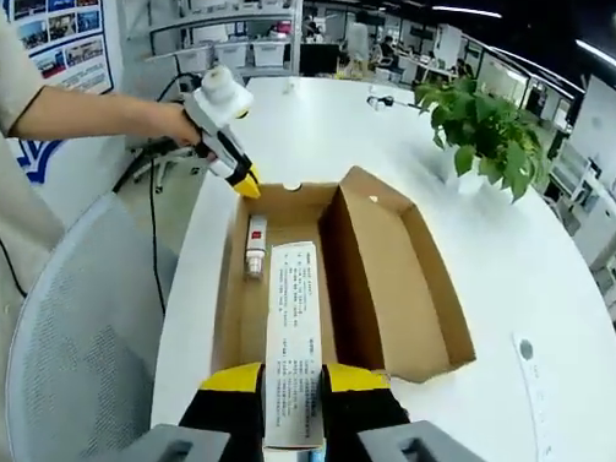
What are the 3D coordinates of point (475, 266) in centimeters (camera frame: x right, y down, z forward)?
(33.2, 6.3, 42.9)

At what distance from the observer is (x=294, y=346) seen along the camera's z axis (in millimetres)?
115

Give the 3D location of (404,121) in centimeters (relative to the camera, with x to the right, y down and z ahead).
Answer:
(40.0, -45.3, 94.7)

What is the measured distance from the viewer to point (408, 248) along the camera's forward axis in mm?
417

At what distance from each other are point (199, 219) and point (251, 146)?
12.14 inches

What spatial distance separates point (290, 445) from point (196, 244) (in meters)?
0.389

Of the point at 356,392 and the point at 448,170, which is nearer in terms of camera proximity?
the point at 356,392

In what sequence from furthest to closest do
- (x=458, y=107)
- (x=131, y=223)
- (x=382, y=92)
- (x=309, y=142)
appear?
(x=382, y=92) > (x=309, y=142) > (x=458, y=107) > (x=131, y=223)

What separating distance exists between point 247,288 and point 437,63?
22.094 ft

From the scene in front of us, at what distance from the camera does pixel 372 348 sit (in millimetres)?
241

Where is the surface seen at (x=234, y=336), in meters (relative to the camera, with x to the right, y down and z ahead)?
(-0.083, 0.119, 0.267)

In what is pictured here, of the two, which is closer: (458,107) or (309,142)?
(458,107)

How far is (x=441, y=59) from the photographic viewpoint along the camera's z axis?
15.101 feet

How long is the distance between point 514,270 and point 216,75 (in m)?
0.648

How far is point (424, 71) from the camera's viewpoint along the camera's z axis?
15.323 ft

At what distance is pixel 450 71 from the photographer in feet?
15.685

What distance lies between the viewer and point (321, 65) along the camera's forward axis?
2359 millimetres

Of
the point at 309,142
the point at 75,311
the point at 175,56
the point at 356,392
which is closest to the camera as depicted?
the point at 356,392

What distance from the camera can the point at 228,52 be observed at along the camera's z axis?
177.2 centimetres

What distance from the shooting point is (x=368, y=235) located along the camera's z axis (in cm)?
35.1

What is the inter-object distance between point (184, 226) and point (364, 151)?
4.122 ft

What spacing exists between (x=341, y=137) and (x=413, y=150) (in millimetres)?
234

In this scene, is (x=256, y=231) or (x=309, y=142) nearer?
(x=256, y=231)
